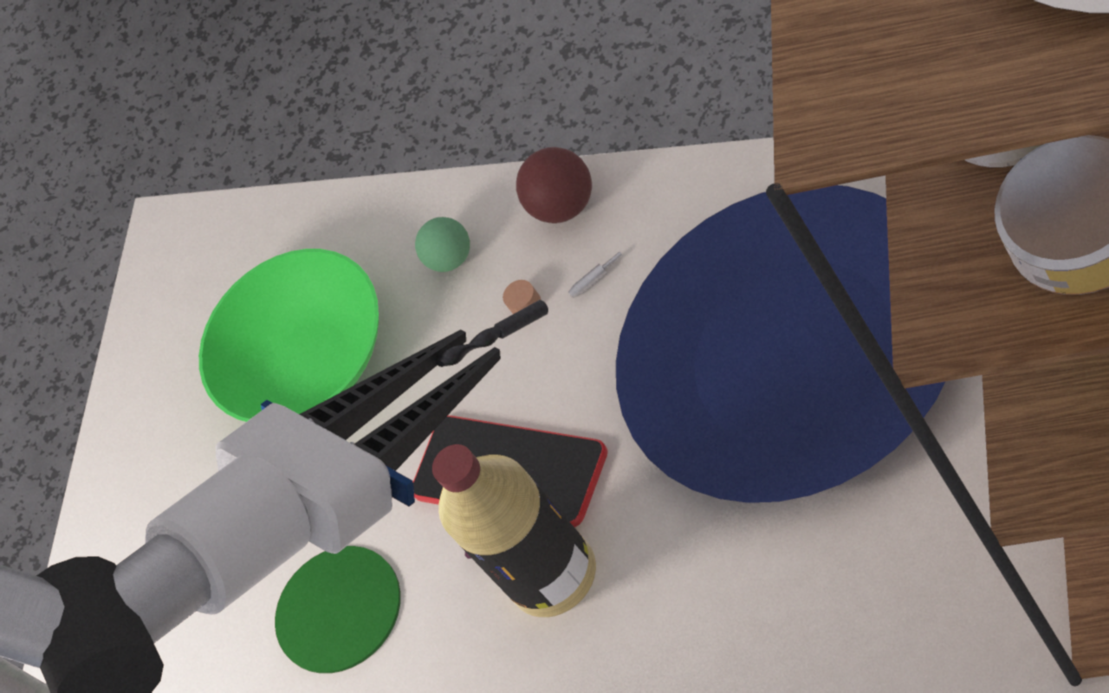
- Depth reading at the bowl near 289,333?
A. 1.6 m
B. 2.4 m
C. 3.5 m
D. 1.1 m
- B. 2.4 m
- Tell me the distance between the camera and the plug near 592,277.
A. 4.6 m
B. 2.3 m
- B. 2.3 m
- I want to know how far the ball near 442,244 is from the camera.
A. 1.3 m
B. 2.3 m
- B. 2.3 m
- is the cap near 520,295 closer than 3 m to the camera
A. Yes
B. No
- A. Yes
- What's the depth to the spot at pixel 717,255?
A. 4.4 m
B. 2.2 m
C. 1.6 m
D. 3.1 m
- B. 2.2 m
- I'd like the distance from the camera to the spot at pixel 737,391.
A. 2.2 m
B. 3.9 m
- A. 2.2 m
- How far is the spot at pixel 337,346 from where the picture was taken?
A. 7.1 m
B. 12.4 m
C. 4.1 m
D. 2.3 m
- D. 2.3 m
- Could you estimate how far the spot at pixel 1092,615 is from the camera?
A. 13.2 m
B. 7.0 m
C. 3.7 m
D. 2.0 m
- D. 2.0 m
